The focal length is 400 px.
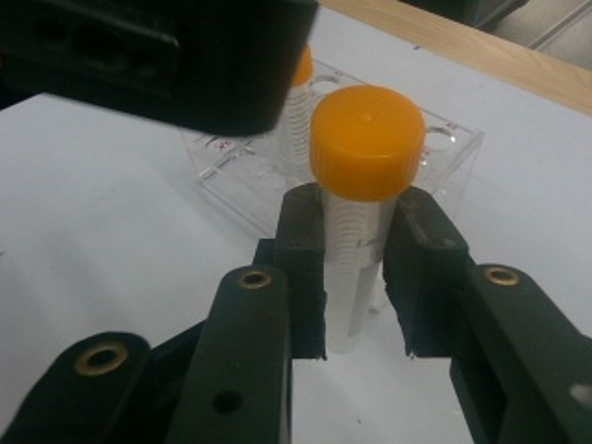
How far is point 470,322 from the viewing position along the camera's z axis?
7.0 centimetres

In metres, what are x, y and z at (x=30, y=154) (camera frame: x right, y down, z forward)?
(-0.199, -0.051, 0.315)

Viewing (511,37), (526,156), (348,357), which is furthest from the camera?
(511,37)

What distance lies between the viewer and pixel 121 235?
0.853 ft

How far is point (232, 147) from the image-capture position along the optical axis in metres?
0.230

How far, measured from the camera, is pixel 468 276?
0.071m

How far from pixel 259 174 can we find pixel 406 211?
0.153 metres

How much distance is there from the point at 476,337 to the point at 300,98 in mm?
120

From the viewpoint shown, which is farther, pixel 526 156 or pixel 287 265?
pixel 526 156

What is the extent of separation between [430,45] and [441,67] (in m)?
0.078

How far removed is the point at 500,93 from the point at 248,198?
22.5 cm

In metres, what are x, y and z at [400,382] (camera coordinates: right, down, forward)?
(0.051, 0.077, 0.191)

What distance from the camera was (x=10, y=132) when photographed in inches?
13.14

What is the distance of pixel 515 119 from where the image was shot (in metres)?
0.299

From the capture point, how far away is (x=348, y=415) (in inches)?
7.24

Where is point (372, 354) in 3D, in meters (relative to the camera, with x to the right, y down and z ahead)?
(0.039, 0.067, 0.200)

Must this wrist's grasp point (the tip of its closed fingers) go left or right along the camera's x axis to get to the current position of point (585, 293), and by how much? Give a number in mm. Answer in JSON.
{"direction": "right", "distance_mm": 142}

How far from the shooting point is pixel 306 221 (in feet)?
0.267

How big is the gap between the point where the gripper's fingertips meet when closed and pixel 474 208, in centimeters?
17.0

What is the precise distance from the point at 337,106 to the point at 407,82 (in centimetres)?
30.3

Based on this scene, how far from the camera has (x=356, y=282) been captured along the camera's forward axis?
99 millimetres

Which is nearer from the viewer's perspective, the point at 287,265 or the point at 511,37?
the point at 287,265

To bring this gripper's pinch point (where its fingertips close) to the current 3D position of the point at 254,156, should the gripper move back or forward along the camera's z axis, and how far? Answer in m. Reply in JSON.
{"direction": "forward", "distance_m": 0.106}

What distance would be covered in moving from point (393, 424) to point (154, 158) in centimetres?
23.7

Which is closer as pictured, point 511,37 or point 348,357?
point 348,357

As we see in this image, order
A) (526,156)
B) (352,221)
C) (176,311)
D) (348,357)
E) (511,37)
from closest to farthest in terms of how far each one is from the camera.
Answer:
1. (352,221)
2. (348,357)
3. (176,311)
4. (526,156)
5. (511,37)

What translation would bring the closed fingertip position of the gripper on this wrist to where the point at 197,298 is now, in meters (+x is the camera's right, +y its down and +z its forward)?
(-0.072, 0.036, 0.117)
